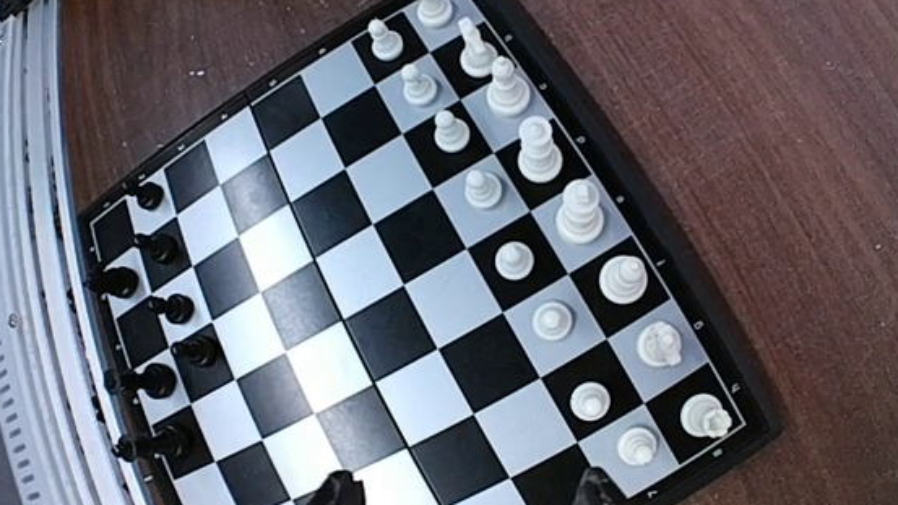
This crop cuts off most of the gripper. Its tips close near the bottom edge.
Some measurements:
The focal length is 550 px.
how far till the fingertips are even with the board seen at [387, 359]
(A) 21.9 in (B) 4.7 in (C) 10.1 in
B
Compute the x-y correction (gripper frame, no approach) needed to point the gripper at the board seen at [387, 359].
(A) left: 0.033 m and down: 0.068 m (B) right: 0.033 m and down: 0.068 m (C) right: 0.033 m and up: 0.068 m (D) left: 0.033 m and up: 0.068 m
A
